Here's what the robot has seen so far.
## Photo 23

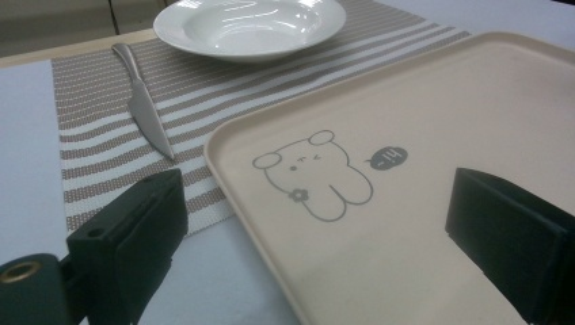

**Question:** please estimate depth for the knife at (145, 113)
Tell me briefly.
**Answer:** 249 millimetres from the camera.

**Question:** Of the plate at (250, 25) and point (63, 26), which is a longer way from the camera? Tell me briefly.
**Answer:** point (63, 26)

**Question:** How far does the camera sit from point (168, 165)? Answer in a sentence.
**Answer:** It's about 208 millimetres away.

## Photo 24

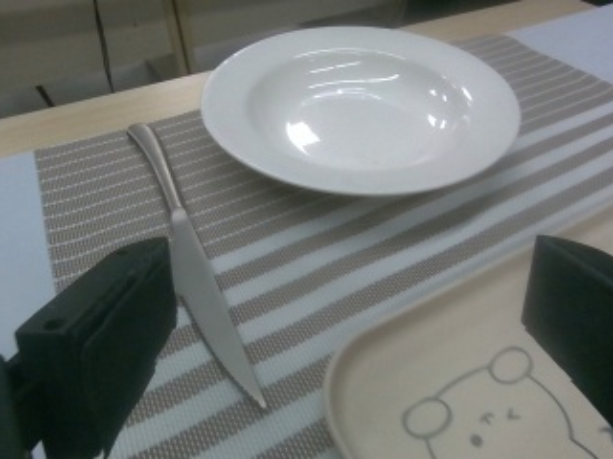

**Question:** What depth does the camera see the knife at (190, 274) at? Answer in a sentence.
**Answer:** It's 216 millimetres away.

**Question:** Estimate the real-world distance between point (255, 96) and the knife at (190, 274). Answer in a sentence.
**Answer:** I get 146 millimetres.

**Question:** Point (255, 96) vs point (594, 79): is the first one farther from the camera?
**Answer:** No.

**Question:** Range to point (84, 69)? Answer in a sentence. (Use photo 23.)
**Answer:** It's roughly 311 millimetres from the lens.

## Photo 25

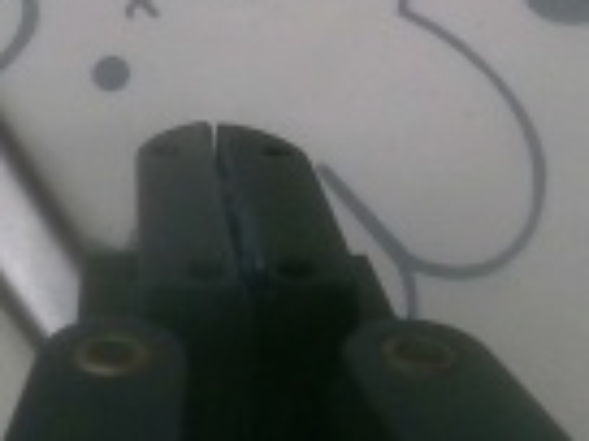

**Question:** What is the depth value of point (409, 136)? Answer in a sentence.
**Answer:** Point (409, 136) sits about 120 millimetres away.

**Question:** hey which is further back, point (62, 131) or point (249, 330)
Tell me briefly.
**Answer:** Looks like point (62, 131).

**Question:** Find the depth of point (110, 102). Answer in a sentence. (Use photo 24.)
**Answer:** I'd estimate 377 millimetres.

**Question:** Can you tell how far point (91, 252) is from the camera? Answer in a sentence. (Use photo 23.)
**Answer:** The depth is 57 millimetres.

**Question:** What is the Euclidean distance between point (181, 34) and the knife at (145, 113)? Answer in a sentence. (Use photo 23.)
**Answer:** It comes to 111 millimetres.

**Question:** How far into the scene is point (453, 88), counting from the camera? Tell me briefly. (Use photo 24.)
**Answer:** 304 millimetres, roughly.

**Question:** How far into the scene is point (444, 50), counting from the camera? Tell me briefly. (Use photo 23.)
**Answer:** 313 millimetres from the camera.

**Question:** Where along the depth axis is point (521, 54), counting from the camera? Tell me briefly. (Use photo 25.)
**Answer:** Looks like 124 millimetres.

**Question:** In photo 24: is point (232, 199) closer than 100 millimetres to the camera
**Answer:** No.

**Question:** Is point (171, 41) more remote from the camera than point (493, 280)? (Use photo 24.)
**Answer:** Yes.

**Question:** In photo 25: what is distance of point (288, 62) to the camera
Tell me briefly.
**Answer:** Close to 118 millimetres.

